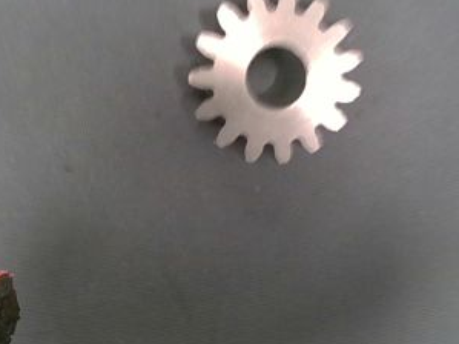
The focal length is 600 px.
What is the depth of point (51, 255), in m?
0.171
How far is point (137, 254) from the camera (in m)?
0.177
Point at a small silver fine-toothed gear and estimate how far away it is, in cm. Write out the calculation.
Pixel: (280, 28)
Edge pixels: (216, 12), (323, 126)
Size in pixels = sqrt((323 - 216)**2 + (126 - 12)**2) = 156 px
Actual size ~ 4.0 cm
Distance = focal length * actual size / size in pixels = 600 * 4.0 / 156 = 15.4 cm
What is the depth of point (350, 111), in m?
0.183
